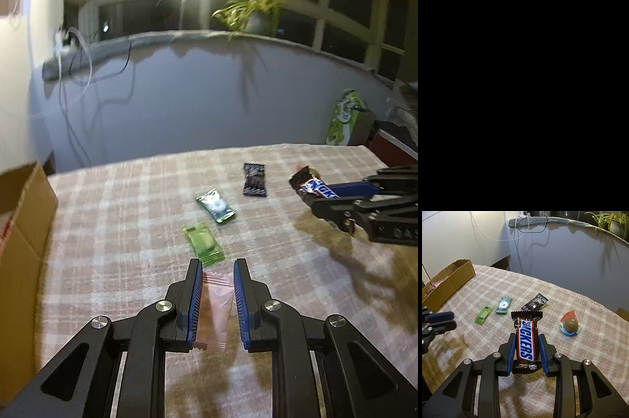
**Question:** Measure the straight-line distance from the black packet at (254, 184) to the pink candy packet at (217, 309).
**Answer:** 17.0 centimeters

**Question:** Assess if the green bag at (344, 117) is at a larger distance from the camera than the light green packet at (204, 241). (Y/N)
**Answer:** Y

**Question:** Please compare the spot at pixel (167, 226) and the pink candy packet at (217, 309) and say which is nearer to the camera.
**Answer:** The pink candy packet at (217, 309)

**Question:** What is the direct line distance between the spot at pixel (48, 239) and the green bag at (344, 117)?
**Answer:** 98.5 centimeters

